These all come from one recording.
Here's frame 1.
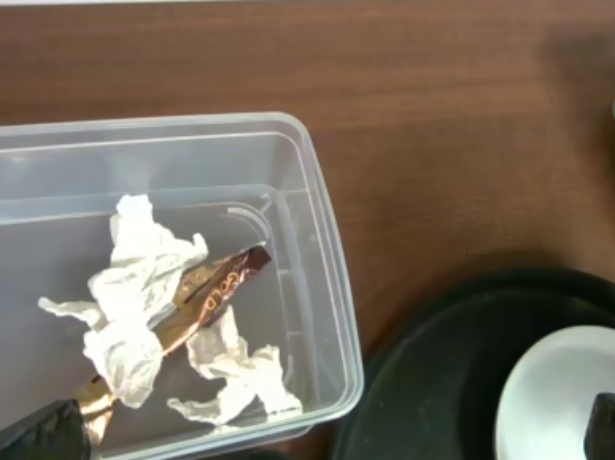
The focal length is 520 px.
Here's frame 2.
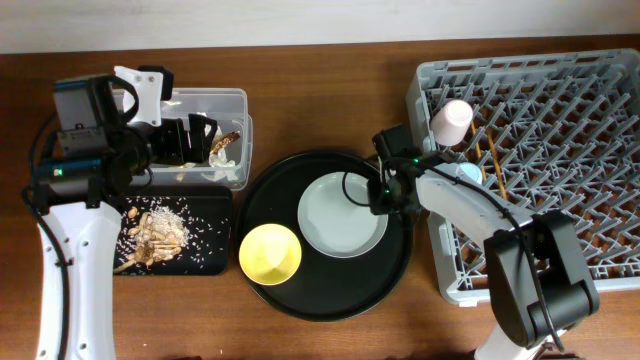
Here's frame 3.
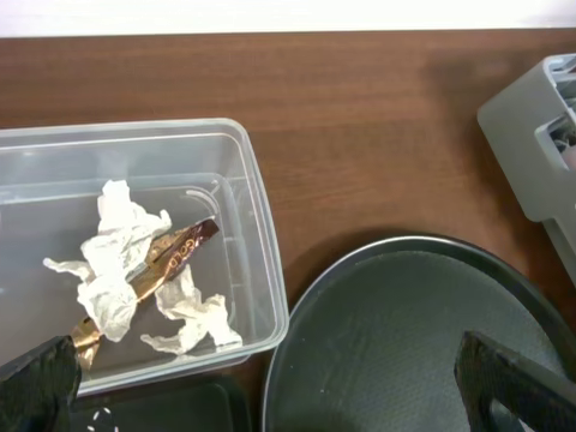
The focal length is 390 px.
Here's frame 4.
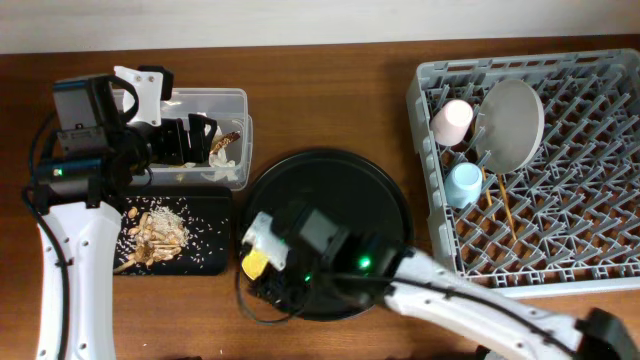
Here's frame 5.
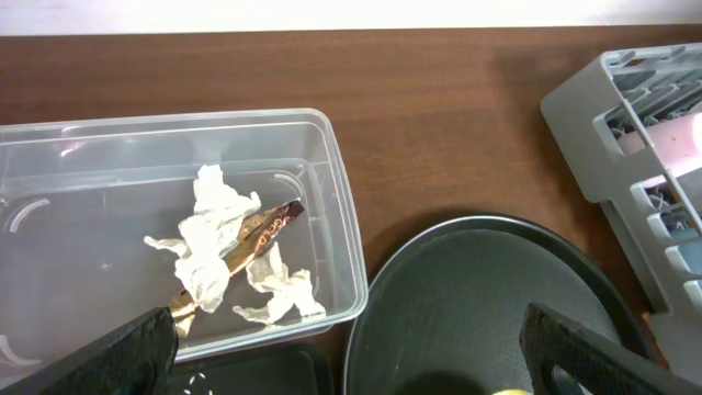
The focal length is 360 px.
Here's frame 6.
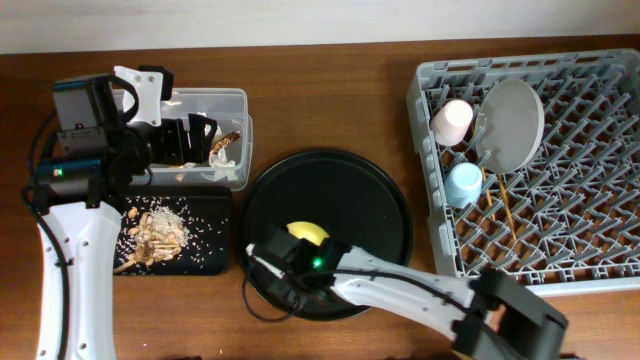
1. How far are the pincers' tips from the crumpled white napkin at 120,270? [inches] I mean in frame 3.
10.3 in
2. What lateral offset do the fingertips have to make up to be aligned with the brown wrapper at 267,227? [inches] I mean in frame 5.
Left by 3.2 in
